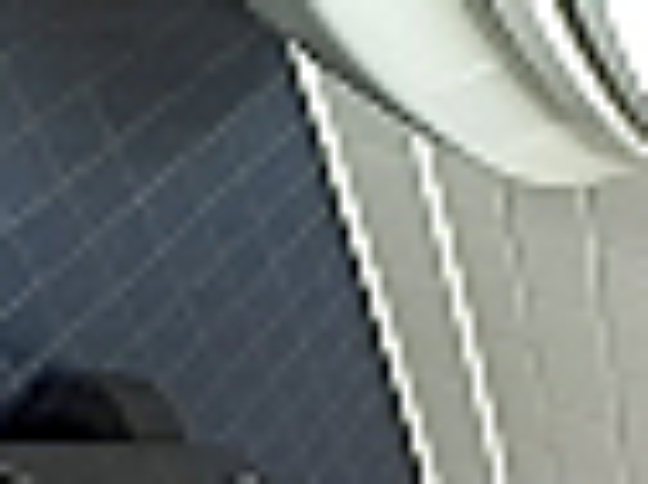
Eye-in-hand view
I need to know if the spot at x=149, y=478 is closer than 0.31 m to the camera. no
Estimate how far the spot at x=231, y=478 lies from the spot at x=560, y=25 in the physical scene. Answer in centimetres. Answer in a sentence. The segment joining the spot at x=560, y=25 and the spot at x=231, y=478 has a length of 37.8 cm.
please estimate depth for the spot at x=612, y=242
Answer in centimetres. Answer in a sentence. The camera sees the spot at x=612, y=242 at a depth of 73.1 cm.
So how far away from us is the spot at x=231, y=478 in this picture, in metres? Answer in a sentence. The camera is separated from the spot at x=231, y=478 by 0.550 m.
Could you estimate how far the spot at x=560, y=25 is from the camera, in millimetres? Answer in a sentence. From the viewpoint of this photo, the spot at x=560, y=25 is 250 mm away.
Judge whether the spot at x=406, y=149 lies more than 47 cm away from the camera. yes
